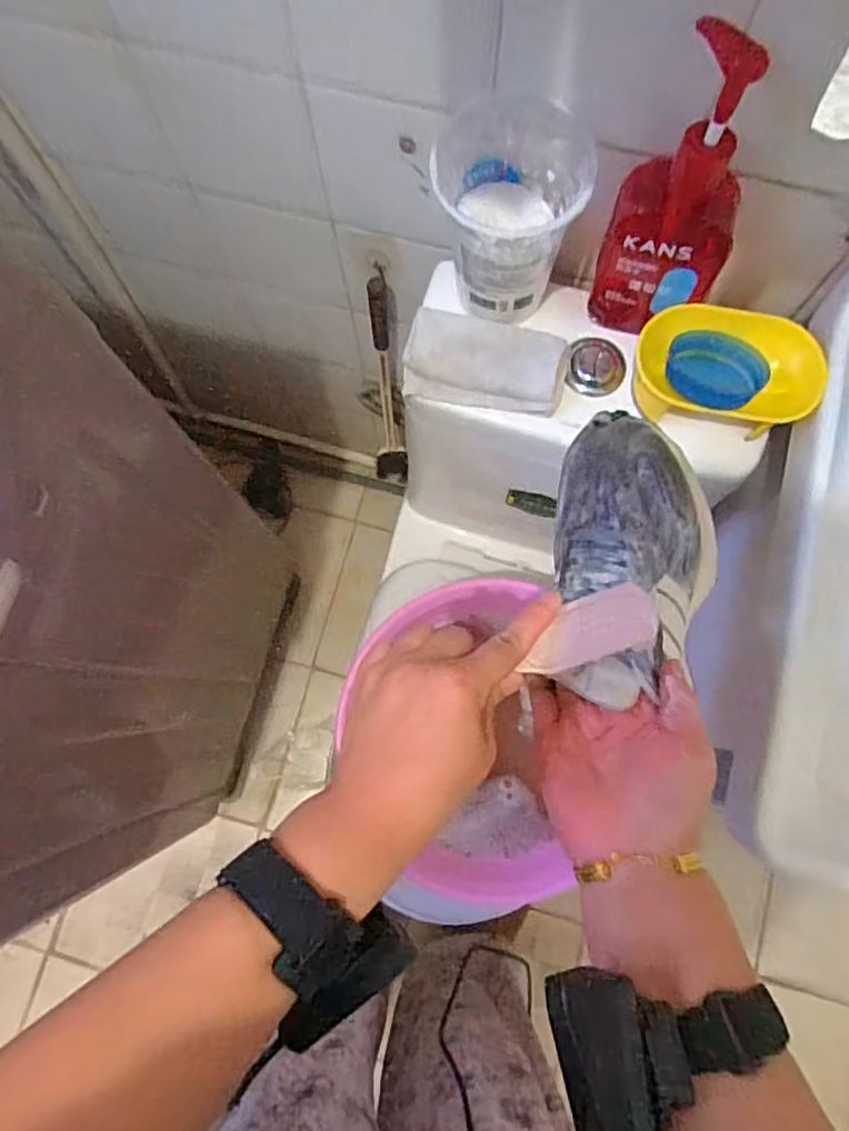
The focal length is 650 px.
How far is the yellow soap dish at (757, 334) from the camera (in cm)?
55.3
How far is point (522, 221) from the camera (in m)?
0.482
